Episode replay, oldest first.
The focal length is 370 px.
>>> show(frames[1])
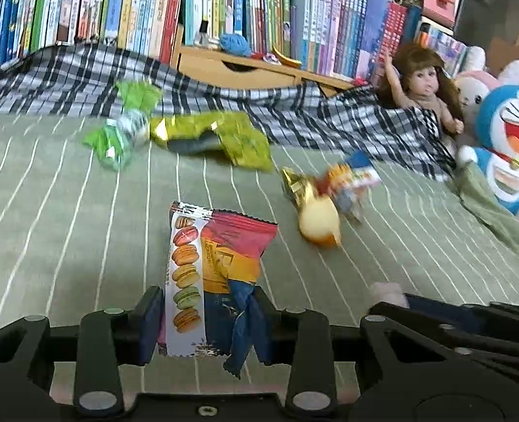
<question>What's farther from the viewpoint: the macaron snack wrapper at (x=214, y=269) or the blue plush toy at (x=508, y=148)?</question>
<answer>the blue plush toy</answer>
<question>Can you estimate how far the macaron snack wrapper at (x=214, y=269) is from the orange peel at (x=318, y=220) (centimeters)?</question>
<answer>approx. 20.4 cm</answer>
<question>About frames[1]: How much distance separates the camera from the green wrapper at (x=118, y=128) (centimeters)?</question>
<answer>approx. 33.4 cm</answer>
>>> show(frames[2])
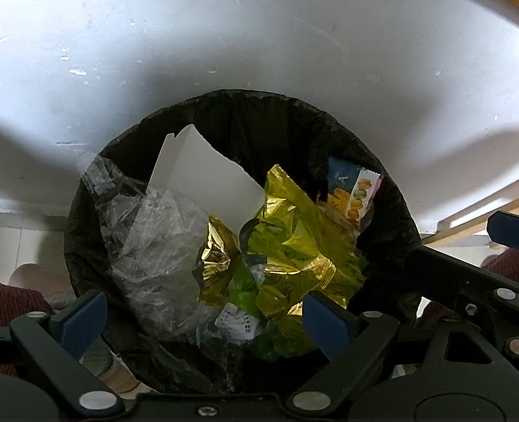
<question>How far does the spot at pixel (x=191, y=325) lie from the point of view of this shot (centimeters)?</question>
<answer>approx. 28.3 cm</answer>
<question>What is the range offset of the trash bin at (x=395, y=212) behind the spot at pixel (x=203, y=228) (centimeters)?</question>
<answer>approx. 4.5 cm</answer>
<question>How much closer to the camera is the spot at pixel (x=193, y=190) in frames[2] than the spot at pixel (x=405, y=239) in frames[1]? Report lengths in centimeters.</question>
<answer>6.4 cm</answer>
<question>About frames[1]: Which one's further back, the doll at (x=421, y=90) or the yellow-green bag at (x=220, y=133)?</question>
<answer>the doll</answer>
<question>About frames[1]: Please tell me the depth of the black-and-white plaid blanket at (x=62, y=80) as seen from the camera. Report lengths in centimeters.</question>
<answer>approx. 55.6 cm</answer>
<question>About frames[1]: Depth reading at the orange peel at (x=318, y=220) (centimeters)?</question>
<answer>approx. 34.2 cm</answer>
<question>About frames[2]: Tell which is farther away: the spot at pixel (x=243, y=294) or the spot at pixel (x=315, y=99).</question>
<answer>the spot at pixel (x=315, y=99)</answer>
